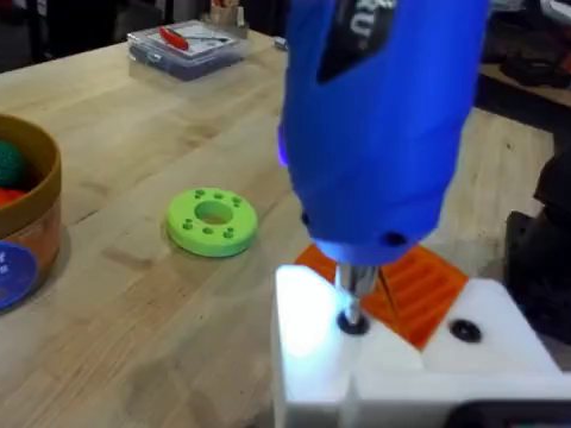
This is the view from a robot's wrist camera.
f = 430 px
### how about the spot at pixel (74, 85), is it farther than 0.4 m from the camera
yes

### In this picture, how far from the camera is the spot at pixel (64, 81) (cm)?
about 61.2 cm

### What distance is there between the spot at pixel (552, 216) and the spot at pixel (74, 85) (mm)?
about 617 mm

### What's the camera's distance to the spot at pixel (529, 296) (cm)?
about 43.2 cm

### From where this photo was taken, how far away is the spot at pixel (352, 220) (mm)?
about 103 mm

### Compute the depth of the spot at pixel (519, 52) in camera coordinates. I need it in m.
about 1.777 m

